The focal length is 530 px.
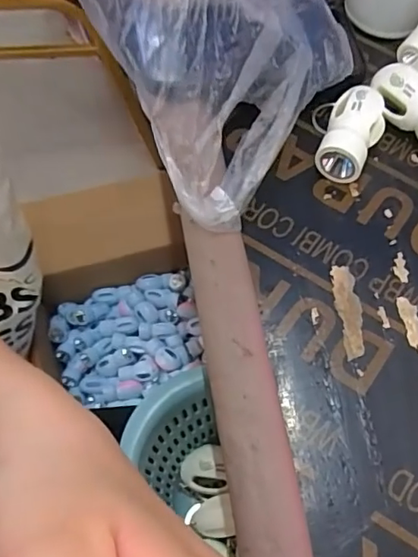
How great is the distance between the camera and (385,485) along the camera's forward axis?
24.6cm

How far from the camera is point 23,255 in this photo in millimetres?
716

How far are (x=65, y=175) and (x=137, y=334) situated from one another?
517 mm

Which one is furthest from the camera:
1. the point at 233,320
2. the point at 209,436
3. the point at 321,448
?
the point at 209,436

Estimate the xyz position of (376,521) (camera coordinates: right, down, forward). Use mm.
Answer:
(82, 121, 237)

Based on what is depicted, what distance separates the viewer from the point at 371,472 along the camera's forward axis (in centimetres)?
25.0

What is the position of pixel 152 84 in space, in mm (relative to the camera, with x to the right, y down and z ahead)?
(-28, -108, 333)

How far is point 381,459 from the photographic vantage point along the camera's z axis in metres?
0.252

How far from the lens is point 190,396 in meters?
0.366

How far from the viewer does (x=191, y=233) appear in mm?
327

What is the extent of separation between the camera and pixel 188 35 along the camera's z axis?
34.0 cm

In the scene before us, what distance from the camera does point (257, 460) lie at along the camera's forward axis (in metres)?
0.249

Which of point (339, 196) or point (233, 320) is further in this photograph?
point (339, 196)

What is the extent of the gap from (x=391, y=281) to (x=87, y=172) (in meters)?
1.107

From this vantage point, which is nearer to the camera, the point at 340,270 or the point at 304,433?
the point at 304,433

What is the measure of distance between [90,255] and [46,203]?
0.112 m

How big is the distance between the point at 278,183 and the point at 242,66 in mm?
70

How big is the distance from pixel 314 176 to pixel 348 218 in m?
0.039

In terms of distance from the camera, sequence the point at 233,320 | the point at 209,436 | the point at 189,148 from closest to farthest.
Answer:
the point at 233,320 → the point at 189,148 → the point at 209,436

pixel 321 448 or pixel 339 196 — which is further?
pixel 339 196

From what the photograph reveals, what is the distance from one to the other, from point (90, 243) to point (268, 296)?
72.2cm

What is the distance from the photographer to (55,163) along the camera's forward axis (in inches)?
51.98

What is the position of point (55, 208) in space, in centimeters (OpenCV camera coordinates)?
(-24.8, -11.0, 99.8)
